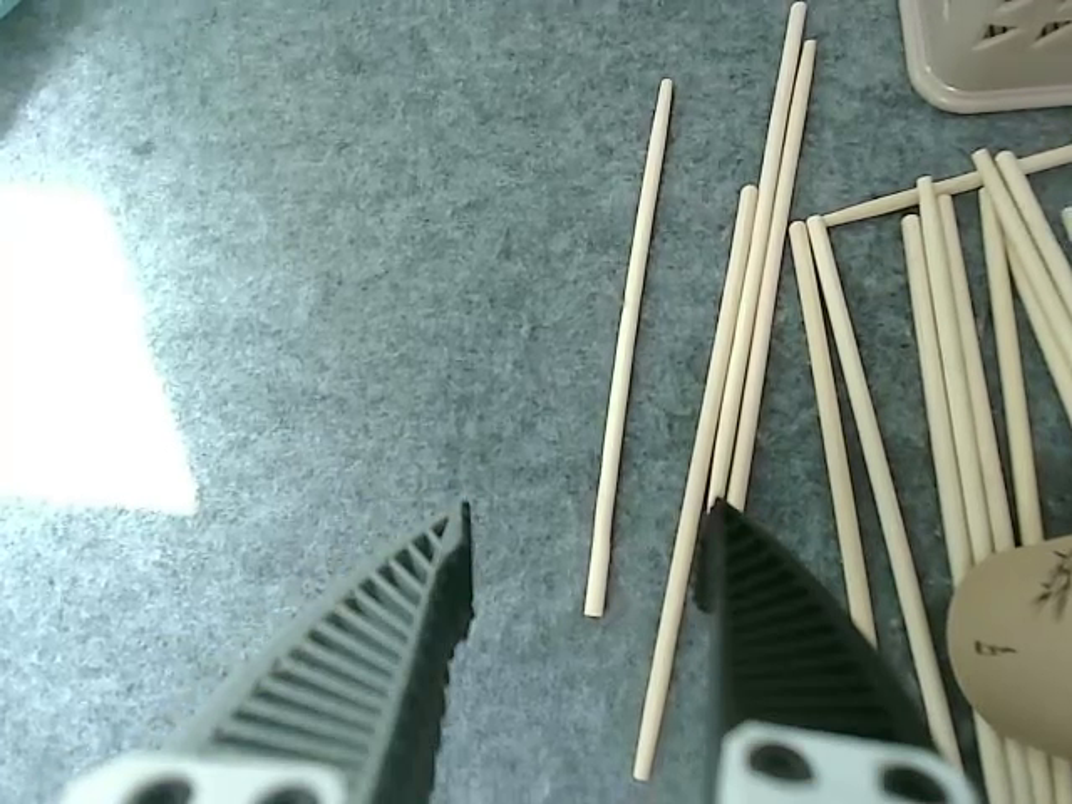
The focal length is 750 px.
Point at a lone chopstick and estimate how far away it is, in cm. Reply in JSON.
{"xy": [625, 352], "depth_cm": 25.5}
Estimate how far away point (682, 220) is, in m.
0.267
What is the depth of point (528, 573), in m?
0.242
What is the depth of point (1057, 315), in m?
0.233
